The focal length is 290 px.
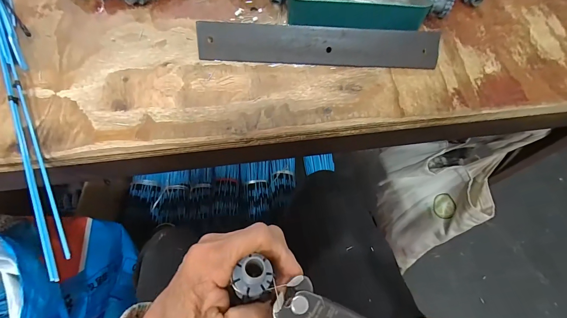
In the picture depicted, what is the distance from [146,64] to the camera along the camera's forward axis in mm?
297

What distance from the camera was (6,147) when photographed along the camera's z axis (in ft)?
0.82

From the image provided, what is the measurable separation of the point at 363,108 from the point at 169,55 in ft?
0.69

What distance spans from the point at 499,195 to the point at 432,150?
0.92 metres

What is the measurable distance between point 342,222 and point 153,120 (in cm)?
24.1

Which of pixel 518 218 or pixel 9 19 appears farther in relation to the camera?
pixel 518 218

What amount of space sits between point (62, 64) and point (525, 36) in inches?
20.32

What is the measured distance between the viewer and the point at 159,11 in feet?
1.09

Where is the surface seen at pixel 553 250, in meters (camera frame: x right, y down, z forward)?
(1.189, 0.405, 1.258)

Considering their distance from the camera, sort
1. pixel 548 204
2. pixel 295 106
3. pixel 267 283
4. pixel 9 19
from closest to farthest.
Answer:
pixel 267 283 < pixel 295 106 < pixel 9 19 < pixel 548 204

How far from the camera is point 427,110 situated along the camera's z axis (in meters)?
0.28

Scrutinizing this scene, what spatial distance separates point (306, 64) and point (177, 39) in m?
0.14

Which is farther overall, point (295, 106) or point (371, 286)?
point (371, 286)

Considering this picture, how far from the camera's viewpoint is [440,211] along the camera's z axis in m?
0.56

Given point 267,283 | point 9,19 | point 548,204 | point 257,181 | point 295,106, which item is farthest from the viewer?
point 548,204

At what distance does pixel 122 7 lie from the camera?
1.094ft

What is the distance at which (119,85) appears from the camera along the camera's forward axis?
28.5 centimetres

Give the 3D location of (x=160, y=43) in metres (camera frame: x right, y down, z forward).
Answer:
(-0.134, -0.126, 0.311)

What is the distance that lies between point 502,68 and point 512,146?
20.9cm

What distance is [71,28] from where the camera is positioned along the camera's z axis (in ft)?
1.03

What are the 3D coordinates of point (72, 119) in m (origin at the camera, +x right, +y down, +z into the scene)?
(-0.193, -0.037, 0.262)

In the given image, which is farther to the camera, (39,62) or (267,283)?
(39,62)

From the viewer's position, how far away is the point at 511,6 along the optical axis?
0.36 meters
